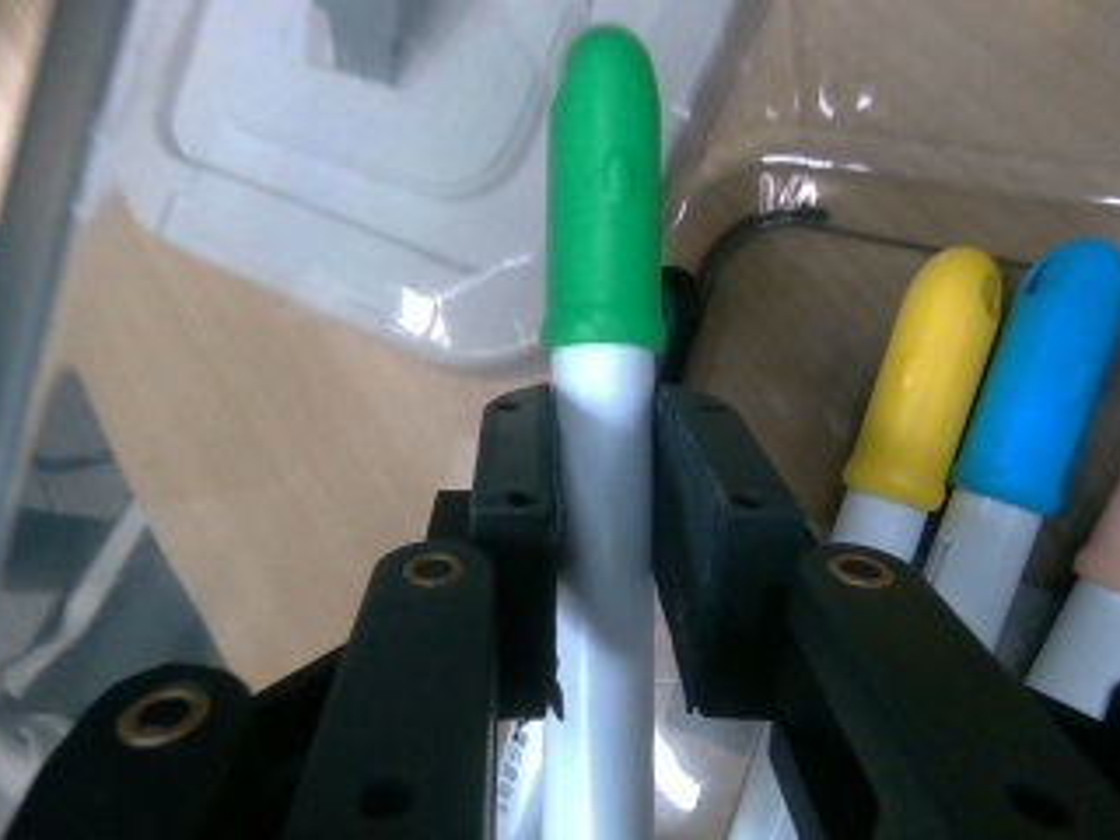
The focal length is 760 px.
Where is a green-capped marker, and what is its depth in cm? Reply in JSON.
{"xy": [603, 194], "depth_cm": 10.3}
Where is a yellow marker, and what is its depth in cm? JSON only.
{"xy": [922, 376], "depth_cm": 13.6}
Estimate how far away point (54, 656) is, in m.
0.237
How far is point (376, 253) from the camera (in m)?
0.195
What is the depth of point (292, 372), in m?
0.208
